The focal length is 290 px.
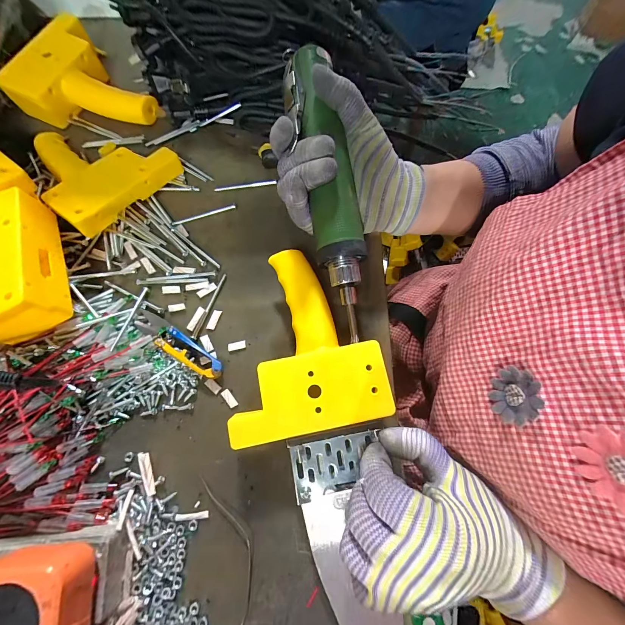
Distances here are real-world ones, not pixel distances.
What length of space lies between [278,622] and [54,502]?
0.19 metres

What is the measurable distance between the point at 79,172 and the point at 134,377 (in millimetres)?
218

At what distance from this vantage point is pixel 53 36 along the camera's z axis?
329 millimetres

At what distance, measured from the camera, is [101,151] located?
1.110 feet

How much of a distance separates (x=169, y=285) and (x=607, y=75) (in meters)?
0.41

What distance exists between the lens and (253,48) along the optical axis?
1.040ft

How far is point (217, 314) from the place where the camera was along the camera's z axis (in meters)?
0.29

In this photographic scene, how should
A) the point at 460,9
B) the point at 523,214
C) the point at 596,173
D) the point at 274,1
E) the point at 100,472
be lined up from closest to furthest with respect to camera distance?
1. the point at 596,173
2. the point at 523,214
3. the point at 100,472
4. the point at 274,1
5. the point at 460,9

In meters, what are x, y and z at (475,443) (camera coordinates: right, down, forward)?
(0.118, 0.095, 0.210)

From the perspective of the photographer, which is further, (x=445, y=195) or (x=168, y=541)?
(x=445, y=195)

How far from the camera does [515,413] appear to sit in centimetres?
18.7

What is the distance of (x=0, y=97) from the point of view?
1.119 ft

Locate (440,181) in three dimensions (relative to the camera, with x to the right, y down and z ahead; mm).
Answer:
(117, -119, 264)

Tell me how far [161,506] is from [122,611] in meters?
0.07

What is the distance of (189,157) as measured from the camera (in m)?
0.34

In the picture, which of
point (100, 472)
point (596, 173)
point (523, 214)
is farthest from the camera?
point (100, 472)

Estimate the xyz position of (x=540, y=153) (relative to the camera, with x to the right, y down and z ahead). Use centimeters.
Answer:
(22.9, -16.0, 29.1)

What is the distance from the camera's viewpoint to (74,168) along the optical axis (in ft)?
0.98

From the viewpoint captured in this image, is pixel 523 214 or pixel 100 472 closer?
pixel 523 214

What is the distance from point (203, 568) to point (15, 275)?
0.884 feet

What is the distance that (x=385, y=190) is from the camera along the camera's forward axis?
24.8 cm

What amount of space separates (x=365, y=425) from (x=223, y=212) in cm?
26.0

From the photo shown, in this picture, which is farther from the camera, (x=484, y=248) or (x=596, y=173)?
(x=484, y=248)
